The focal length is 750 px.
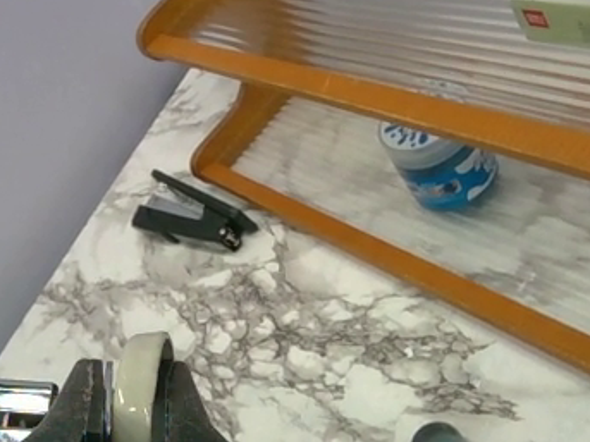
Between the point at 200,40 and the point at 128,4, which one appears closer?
the point at 200,40

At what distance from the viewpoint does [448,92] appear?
0.46 metres

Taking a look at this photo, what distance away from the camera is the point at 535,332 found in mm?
483

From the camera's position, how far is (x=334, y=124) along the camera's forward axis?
738 millimetres

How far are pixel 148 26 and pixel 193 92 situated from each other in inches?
9.50

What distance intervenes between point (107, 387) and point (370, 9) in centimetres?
46.6

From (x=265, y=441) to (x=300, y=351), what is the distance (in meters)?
0.08

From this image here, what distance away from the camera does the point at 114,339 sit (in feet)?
2.32

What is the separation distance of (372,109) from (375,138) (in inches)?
8.79

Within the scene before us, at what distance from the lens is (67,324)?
0.76m

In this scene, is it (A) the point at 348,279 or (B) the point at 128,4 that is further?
(B) the point at 128,4

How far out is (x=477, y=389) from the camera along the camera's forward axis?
503mm

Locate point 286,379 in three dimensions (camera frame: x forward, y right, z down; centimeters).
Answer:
(58.1, -0.8, 12.3)

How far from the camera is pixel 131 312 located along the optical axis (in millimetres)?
721

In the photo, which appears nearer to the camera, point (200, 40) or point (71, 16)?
point (200, 40)

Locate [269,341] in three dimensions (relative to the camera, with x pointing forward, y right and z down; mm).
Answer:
(612, -23, 99)

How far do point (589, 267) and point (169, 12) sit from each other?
1.333 feet

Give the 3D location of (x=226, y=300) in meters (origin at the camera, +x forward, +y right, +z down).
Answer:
(0.666, -0.063, 0.071)

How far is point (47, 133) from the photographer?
0.86 m

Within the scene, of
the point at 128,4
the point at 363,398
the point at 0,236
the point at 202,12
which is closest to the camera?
the point at 363,398

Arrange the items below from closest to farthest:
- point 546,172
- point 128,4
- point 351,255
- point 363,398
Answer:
point 363,398, point 546,172, point 351,255, point 128,4

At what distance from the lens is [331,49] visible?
543 mm

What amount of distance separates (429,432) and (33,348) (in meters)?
0.46
